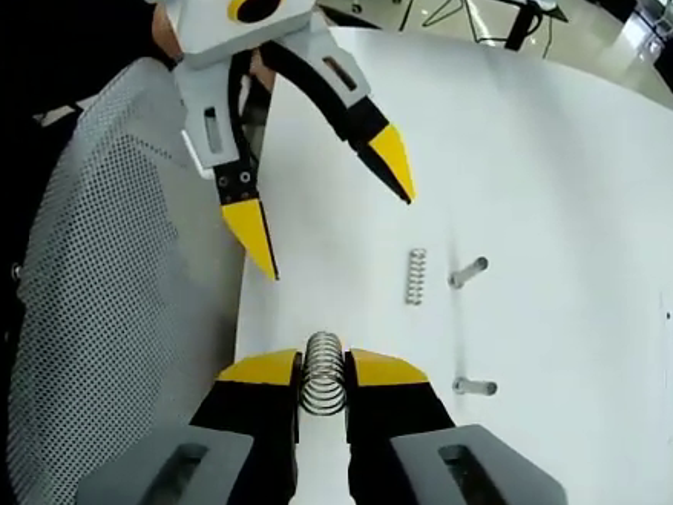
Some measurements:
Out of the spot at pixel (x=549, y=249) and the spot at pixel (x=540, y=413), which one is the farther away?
the spot at pixel (x=549, y=249)
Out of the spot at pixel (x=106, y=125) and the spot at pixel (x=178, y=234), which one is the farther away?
the spot at pixel (x=178, y=234)
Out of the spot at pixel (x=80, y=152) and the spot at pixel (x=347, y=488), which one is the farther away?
the spot at pixel (x=347, y=488)
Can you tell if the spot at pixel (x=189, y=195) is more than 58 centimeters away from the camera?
nope
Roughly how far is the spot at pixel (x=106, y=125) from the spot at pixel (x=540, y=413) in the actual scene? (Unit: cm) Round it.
around 46 centimeters
